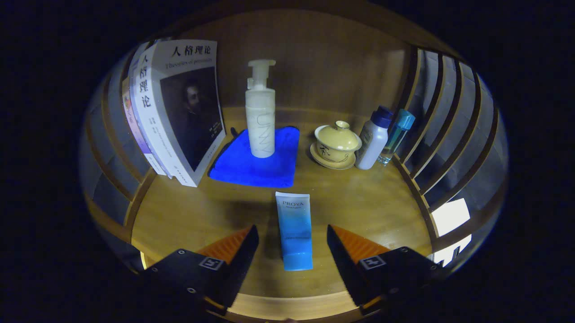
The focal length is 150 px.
| folded blue cloth in view | yes |
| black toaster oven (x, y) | not in this picture |
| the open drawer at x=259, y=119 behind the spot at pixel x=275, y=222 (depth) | not in this picture |
| the spot at pixel x=347, y=180 distance from the spot at pixel x=229, y=210 | 19.4 centimetres |
| camera depth of the spot at pixel x=364, y=68 | 19.8 centimetres |
| white pump bottle position in the image | x=260, y=112 |
| the yellow lidded cup distance to camera | 21.4 centimetres |
